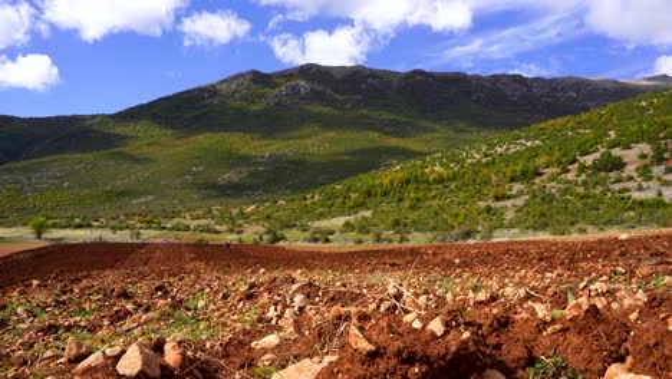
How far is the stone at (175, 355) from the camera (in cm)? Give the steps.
Opposite edges: (174, 340), (174, 369)
Real size ≈ 21.3 cm
Size in the image = 369 - 340 = 29 px
Focal length ≈ 580 px
Depth = focal length · real size / size in the image = 580 · 21.3 / 29 = 426.0 cm
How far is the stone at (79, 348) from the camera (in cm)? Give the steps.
Opposite edges: (64, 351), (92, 351)
Real size ≈ 23.5 cm
Size in the image = 92 - 64 = 28 px
Depth = focal length · real size / size in the image = 580 · 23.5 / 28 = 486.8 cm
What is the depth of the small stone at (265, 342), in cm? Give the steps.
Opposite edges: (251, 347), (280, 337)
Real size ≈ 27.3 cm
Size in the image = √((280 - 251)² + (347 - 337)²) = 31 px
Depth = focal length · real size / size in the image = 580 · 27.3 / 31 = 510.8 cm
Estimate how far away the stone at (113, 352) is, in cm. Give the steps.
Opposite edges: (104, 353), (125, 349)
Real size ≈ 15.7 cm
Size in the image = √((125 - 104)² + (353 - 349)²) = 21 px
Depth = focal length · real size / size in the image = 580 · 15.7 / 21 = 433.6 cm
